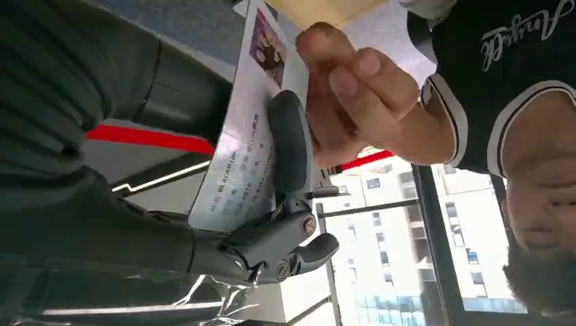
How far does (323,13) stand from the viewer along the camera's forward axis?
524 millimetres

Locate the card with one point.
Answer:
(248, 130)

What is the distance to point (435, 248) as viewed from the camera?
115.60 inches
